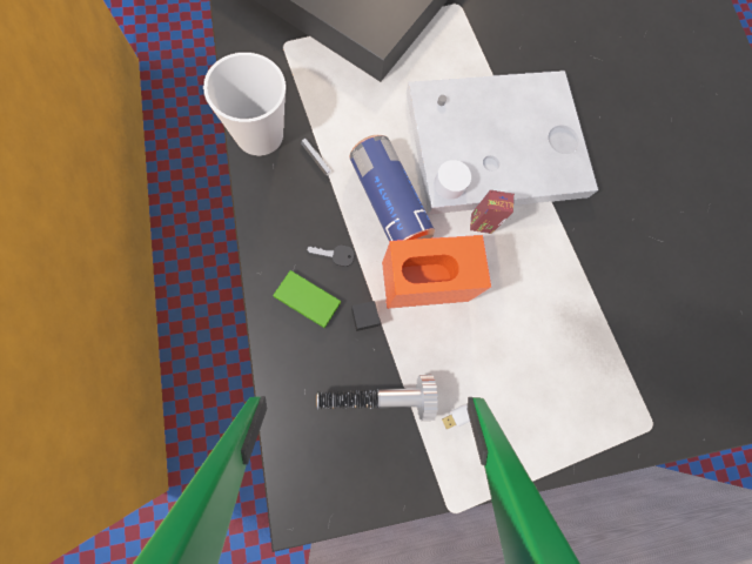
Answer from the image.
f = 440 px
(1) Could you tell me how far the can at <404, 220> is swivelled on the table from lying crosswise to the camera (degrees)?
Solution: ~65 degrees
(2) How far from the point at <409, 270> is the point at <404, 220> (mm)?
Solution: ~56 mm
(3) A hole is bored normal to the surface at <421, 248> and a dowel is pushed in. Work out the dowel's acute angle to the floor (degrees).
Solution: ~90 degrees
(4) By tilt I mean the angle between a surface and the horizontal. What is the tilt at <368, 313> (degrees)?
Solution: ~0 degrees
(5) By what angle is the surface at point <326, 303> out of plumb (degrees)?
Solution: ~90 degrees
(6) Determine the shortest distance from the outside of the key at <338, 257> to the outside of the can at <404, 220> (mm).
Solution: ~43 mm
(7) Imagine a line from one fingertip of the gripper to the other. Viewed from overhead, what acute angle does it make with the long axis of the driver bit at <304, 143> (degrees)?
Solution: ~53 degrees
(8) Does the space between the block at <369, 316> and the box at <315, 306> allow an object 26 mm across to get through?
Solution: No
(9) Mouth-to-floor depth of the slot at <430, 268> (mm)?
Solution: ~38 mm
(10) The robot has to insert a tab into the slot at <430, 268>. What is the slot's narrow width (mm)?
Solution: ~28 mm
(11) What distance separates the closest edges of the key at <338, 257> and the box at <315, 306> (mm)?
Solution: ~32 mm
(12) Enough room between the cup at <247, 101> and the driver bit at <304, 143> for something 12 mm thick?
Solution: Yes
